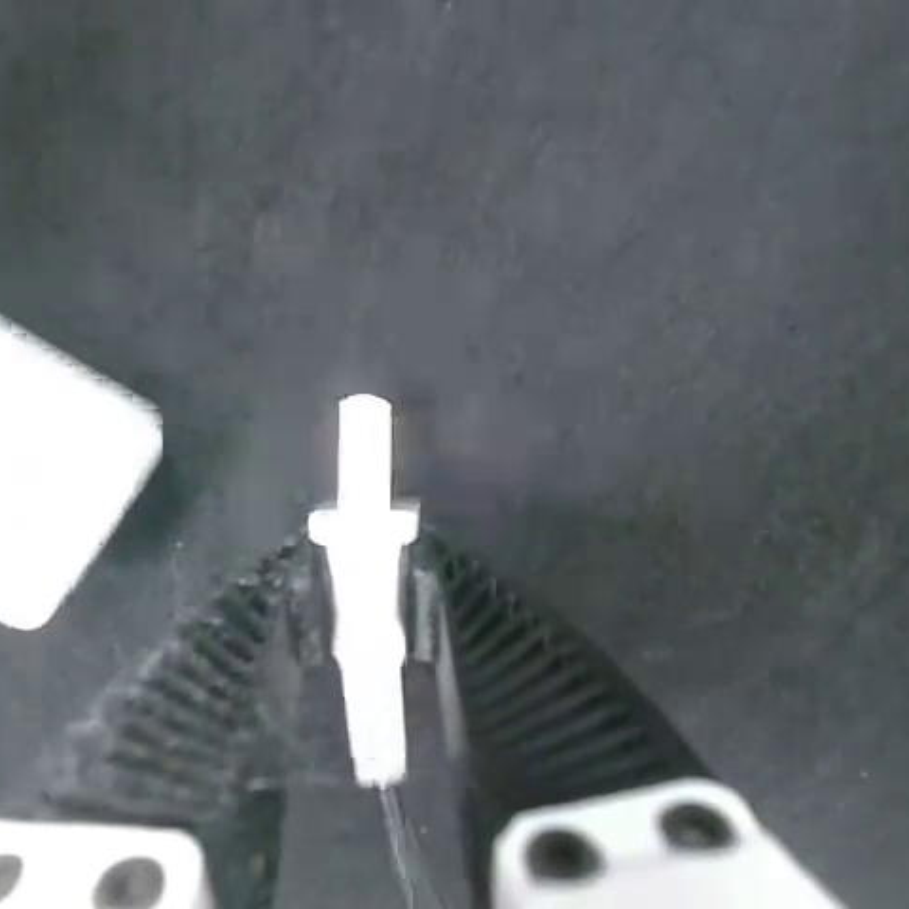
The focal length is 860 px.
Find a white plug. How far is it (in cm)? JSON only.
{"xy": [366, 531], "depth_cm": 12.3}
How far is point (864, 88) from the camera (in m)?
0.114
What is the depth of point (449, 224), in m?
0.118
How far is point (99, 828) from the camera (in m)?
0.076
